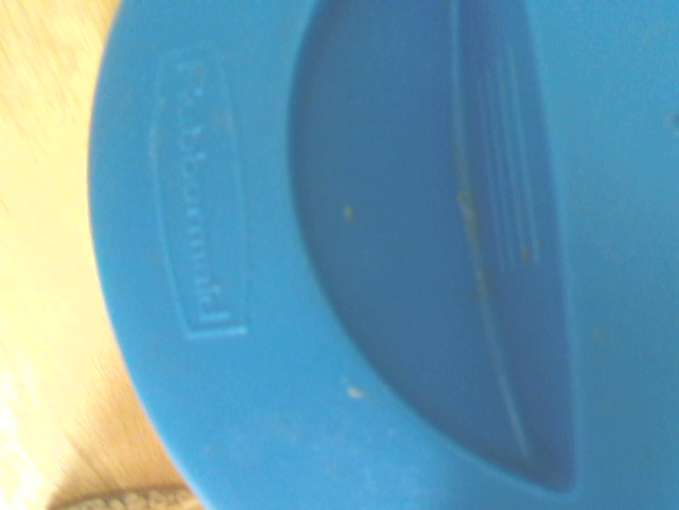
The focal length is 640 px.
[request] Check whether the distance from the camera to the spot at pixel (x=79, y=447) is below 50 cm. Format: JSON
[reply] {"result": true}
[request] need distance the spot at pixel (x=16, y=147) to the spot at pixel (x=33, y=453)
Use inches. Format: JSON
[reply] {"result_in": 8.5}
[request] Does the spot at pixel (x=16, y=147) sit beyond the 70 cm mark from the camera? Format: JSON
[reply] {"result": false}
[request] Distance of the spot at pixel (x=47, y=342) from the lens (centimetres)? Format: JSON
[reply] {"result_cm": 37.6}
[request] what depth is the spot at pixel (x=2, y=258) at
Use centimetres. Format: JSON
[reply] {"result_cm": 33.8}
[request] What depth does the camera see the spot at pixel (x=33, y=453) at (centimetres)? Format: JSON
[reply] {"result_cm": 41.9}
